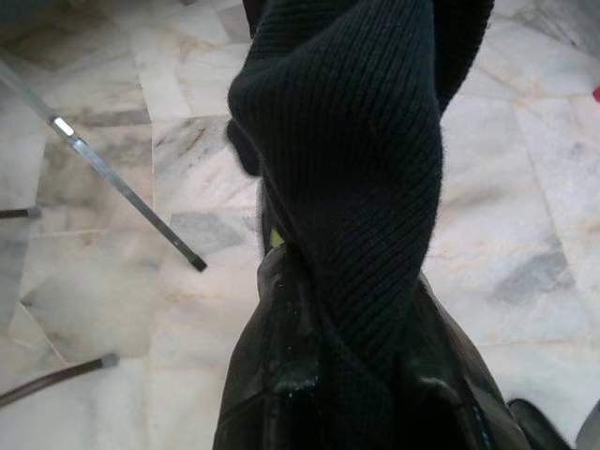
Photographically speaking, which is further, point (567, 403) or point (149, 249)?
point (149, 249)

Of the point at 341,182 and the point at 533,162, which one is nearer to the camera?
the point at 341,182

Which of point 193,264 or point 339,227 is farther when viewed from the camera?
point 193,264

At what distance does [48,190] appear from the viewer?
94.0 centimetres

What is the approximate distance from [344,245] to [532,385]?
765 mm

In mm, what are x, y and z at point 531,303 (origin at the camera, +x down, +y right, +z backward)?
(148, 438, -730)

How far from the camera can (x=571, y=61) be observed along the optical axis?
102.9 cm

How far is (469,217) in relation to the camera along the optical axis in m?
0.832

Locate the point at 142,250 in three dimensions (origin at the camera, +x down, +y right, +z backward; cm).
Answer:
(5.4, -35.9, -84.8)

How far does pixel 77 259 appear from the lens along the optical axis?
2.792 feet

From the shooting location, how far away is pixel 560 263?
766mm

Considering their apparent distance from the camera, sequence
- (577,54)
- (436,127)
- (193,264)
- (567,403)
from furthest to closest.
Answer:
(577,54), (193,264), (567,403), (436,127)

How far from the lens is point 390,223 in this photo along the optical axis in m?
0.059

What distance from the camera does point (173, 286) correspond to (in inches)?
31.75

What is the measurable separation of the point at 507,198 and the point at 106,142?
3.310 feet

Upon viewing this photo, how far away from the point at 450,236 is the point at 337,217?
31.93 inches

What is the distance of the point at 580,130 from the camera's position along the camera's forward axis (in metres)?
0.922

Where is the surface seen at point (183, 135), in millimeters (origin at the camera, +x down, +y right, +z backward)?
(-240, -317, -1000)

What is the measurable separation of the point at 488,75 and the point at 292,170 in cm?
115.6

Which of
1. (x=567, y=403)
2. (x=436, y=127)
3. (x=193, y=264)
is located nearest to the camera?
(x=436, y=127)

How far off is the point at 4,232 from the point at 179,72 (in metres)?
0.625

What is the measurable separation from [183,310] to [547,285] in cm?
73.2

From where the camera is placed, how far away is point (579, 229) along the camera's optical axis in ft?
2.627
